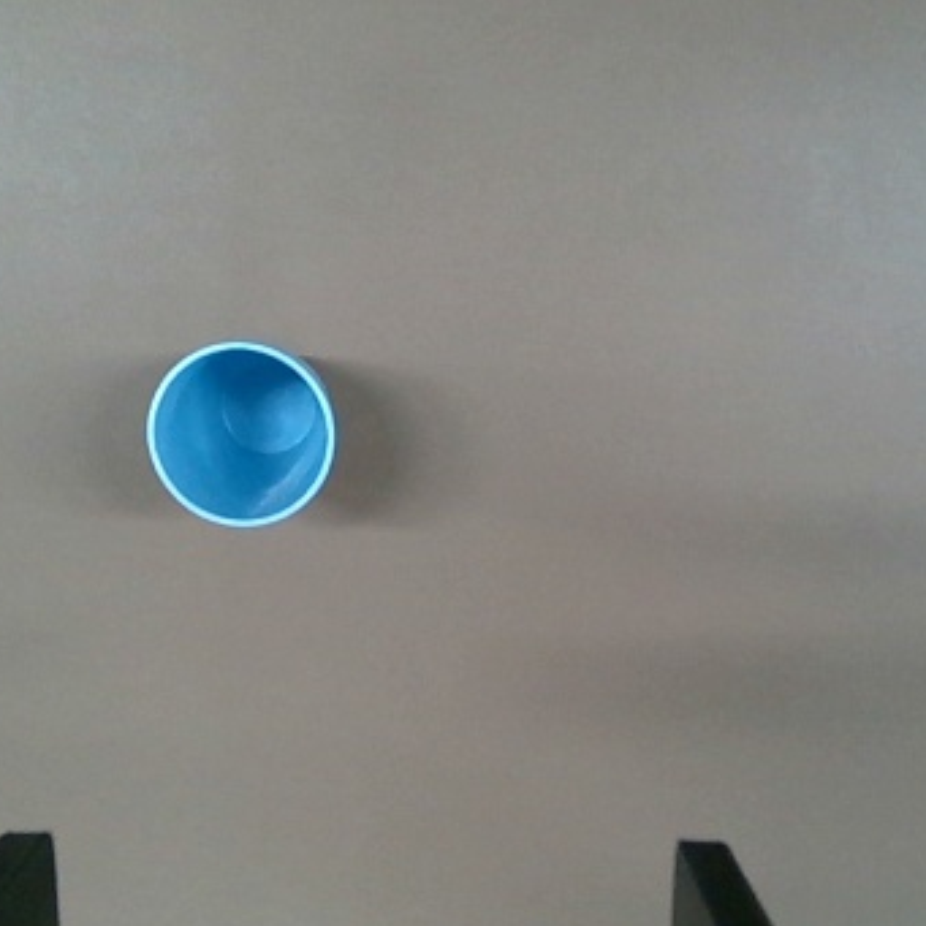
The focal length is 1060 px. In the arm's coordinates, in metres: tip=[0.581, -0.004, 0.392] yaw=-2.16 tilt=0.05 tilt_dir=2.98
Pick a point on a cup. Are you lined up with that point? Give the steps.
Cup: at (243, 435)
Where the gripper would land: (401, 475)
Offset right in the image ≈ -0.081 m
Offset up in the image ≈ 0.023 m
Image right, in the arm's axes = (cos(yaw), sin(yaw)) = (cos(-2.16), sin(-2.16)) = (-0.556, -0.831)
Image up, in the arm's axes = (-sin(yaw), cos(yaw)) = (0.831, -0.556)
Move = offset right * image right + offset up * image up = -0.081 * (-0.556, -0.831) + 0.023 * (0.831, -0.556) = (0.064, 0.055) m
Goal = tip + move = (0.581, -0.004) + (0.064, 0.055) = (0.645, 0.051) m
Length of the move = sqrt(0.064^2 + 0.055^2) = 0.084 m
Lined up (within 0.02 m)? 0.084 >= 0.02, so no
